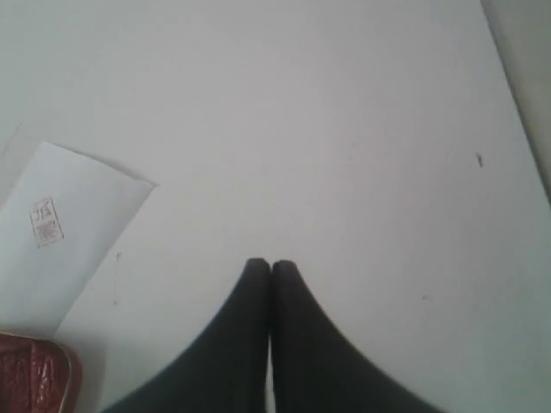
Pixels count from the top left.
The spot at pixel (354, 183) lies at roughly 0.39 meters from the camera.
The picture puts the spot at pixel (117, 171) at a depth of 0.39 meters.
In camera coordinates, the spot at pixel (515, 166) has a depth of 0.40 meters.
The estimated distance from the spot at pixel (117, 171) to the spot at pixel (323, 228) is 0.19 meters.
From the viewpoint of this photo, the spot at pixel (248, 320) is 0.08 meters away.
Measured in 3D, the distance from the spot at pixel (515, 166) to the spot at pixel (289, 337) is 0.39 meters.
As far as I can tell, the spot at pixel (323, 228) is 0.37 meters from the camera.
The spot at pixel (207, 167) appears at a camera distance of 0.40 meters.
